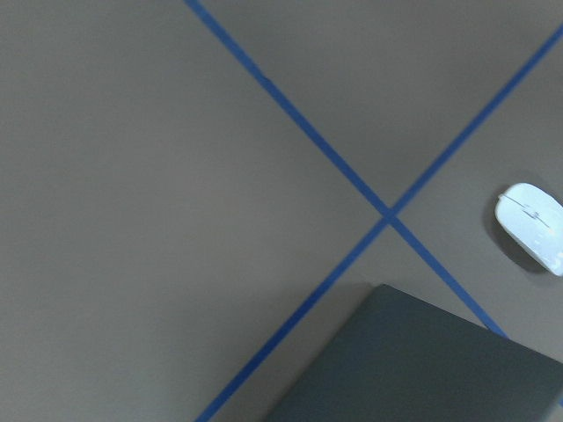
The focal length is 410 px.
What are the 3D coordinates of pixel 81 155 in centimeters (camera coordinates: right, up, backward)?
(-16.5, 4.8, -33.7)

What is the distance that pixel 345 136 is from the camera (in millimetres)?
391

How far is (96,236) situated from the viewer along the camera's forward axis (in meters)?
0.341

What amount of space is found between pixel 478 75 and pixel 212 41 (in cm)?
27.4

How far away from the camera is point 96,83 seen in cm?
33.8

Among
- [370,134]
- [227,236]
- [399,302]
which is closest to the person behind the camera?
[399,302]

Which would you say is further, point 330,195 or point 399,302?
point 330,195

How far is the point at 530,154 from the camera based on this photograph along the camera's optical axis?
439 mm

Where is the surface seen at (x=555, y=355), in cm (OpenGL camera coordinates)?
(30.5, -15.9, -45.2)

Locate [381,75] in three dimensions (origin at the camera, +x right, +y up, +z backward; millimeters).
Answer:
(97, 134, -399)

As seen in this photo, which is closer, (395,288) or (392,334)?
(392,334)

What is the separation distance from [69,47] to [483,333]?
0.373 meters

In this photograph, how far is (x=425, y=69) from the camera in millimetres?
410

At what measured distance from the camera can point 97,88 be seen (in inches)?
13.32

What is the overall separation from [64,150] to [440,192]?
0.350m

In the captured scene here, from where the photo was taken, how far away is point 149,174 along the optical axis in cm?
35.0

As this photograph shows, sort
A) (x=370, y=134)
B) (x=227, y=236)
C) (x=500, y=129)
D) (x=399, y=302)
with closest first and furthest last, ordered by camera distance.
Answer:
(x=399, y=302), (x=227, y=236), (x=370, y=134), (x=500, y=129)

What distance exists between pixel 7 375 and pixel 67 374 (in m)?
0.045

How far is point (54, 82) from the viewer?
33.0 cm

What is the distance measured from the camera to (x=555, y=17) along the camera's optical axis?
1.463 ft

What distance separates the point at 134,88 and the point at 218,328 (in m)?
0.221

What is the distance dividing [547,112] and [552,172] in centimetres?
6.6
